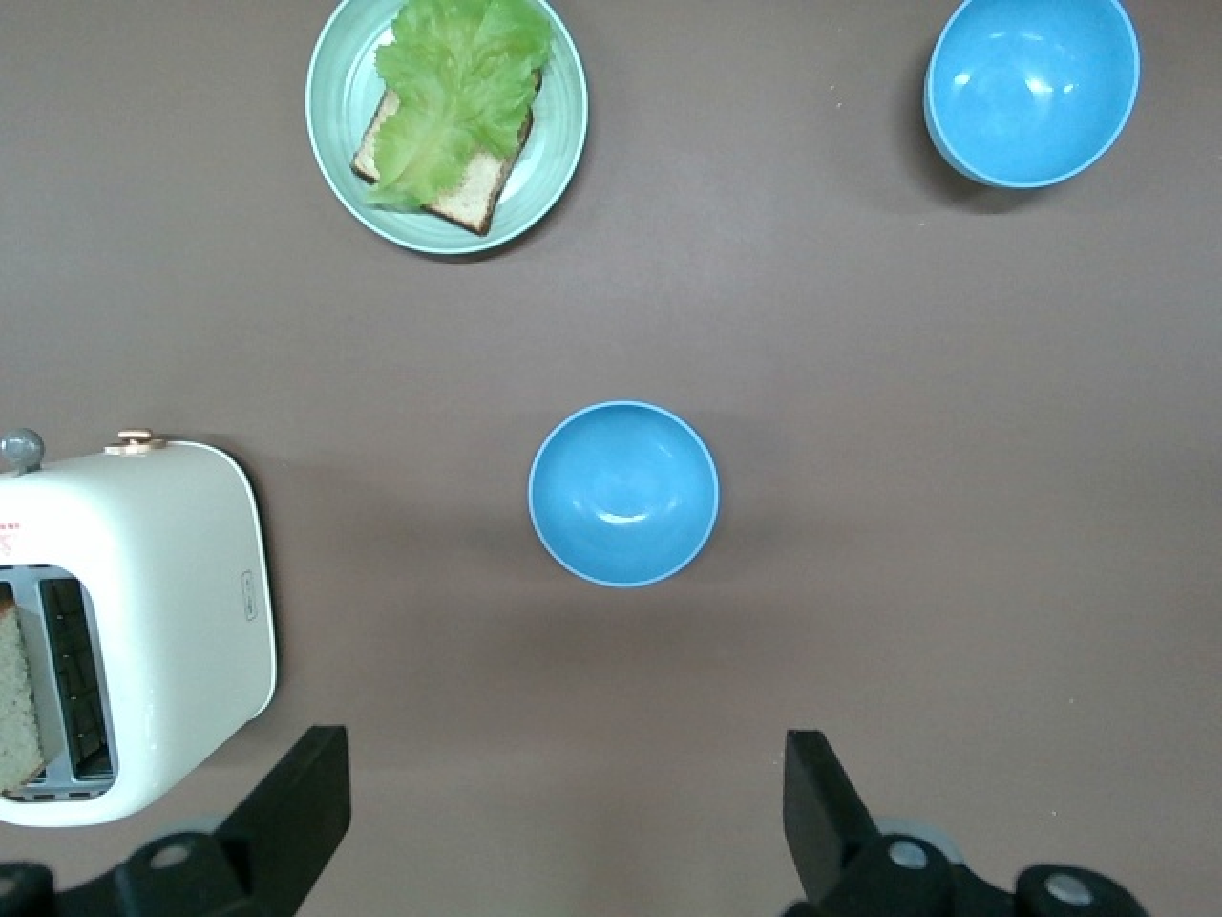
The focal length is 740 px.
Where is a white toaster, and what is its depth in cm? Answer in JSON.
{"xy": [134, 568], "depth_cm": 43.1}
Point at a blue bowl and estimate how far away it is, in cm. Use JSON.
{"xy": [621, 495], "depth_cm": 56.2}
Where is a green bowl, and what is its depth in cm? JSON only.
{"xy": [346, 86], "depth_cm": 52.8}
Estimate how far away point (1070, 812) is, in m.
0.601
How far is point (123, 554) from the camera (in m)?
0.426
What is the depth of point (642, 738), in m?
0.604
